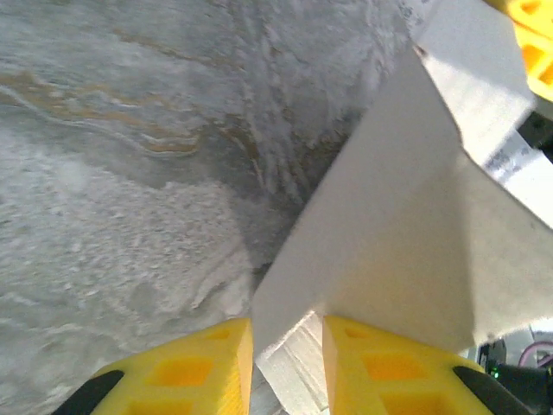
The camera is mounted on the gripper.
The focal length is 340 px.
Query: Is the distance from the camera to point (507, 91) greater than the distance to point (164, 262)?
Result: No.
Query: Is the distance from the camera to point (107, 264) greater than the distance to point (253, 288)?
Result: No.
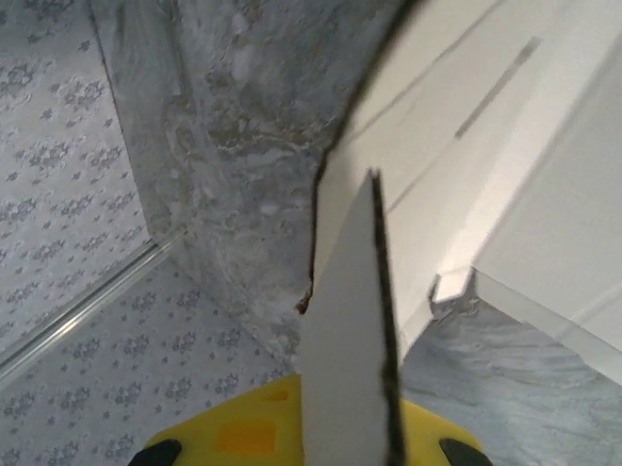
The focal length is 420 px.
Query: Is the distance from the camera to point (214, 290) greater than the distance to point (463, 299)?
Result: Yes.
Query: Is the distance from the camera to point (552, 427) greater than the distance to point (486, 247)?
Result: Yes.
